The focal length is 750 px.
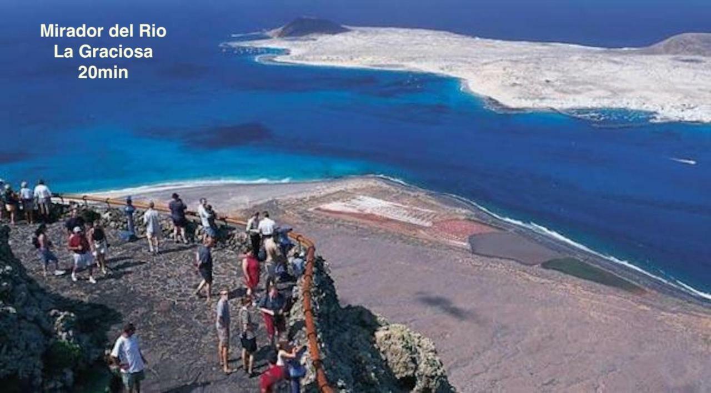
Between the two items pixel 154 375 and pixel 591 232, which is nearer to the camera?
pixel 154 375

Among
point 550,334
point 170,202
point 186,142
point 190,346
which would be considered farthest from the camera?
point 186,142

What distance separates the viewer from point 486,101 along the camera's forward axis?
2980 inches

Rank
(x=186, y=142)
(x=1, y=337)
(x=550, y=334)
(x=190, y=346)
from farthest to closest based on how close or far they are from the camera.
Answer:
1. (x=186, y=142)
2. (x=550, y=334)
3. (x=190, y=346)
4. (x=1, y=337)

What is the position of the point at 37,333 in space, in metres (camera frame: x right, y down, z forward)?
(-5.60, 2.42, 13.26)

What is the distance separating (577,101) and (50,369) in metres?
67.2

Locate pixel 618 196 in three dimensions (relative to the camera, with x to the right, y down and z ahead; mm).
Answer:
(17477, -18, 50062)

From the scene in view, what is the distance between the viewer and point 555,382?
26.3 m

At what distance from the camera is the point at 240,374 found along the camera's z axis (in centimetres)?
1416

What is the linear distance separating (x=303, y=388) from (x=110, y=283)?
23.7 ft

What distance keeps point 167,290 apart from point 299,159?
4062 centimetres

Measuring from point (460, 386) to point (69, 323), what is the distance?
15305 mm

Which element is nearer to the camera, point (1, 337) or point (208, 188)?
point (1, 337)

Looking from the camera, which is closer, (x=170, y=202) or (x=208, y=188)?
(x=170, y=202)

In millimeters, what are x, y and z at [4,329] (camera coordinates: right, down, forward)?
(-5794, 2198, 12445)

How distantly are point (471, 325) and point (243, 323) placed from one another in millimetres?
17955

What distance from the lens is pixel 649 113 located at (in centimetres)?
6988

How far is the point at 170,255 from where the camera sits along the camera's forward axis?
65.7 feet

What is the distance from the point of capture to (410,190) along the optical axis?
50.3 m

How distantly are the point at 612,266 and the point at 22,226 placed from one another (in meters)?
28.7

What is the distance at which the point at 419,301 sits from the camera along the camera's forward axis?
107 ft

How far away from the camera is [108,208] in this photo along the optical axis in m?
23.0

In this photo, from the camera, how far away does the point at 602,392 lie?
25.9m
